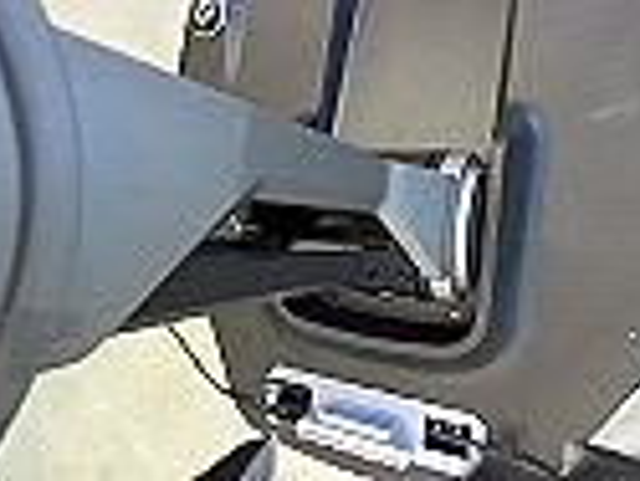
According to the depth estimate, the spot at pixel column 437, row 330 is forty-one centimetres from the camera.
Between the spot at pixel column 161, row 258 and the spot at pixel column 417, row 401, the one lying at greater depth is the spot at pixel column 417, row 401.
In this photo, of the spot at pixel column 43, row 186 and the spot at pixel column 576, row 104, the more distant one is the spot at pixel column 576, row 104.
